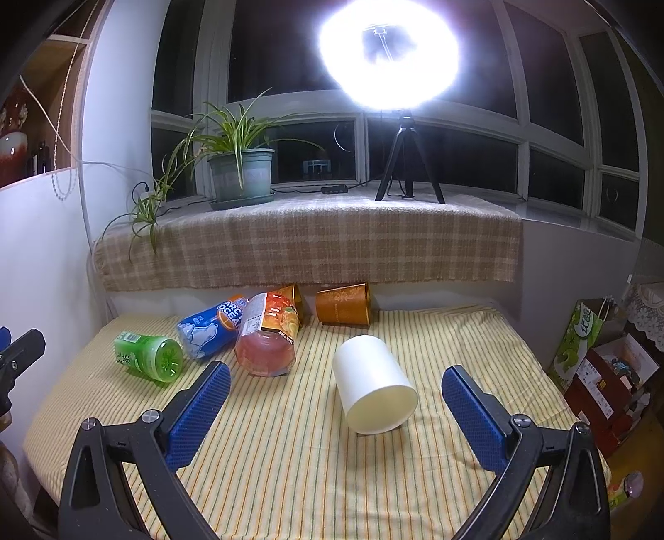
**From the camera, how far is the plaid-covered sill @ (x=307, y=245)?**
0.422 m

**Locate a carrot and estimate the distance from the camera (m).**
I don't see any carrot in this image.

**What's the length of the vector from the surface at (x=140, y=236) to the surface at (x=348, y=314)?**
0.444 m

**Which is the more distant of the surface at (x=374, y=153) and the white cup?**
the surface at (x=374, y=153)

